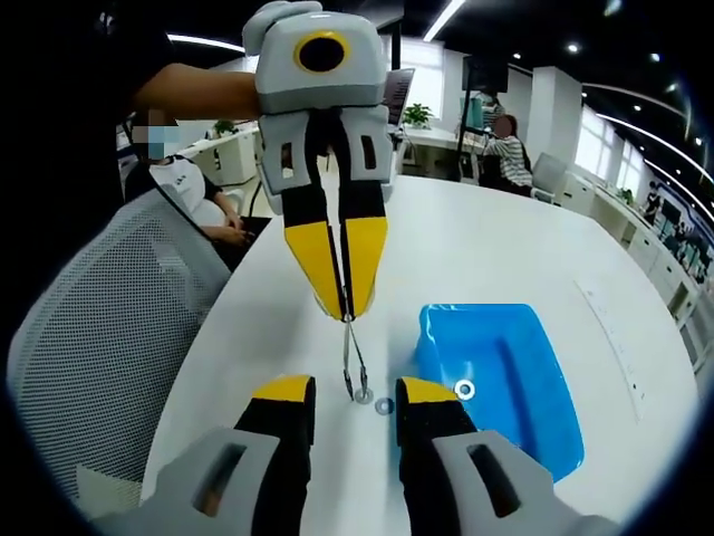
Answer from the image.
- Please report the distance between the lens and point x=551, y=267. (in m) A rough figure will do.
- That's 0.33 m.
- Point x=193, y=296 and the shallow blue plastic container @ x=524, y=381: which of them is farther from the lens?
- Point x=193, y=296, it's more distant.
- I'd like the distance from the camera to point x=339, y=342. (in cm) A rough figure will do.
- Depth: 22 cm.
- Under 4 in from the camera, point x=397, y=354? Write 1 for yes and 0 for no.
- 0
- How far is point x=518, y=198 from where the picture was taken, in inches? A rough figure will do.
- Estimated at 24 in.
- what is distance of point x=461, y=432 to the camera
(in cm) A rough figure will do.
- 6 cm from the camera.
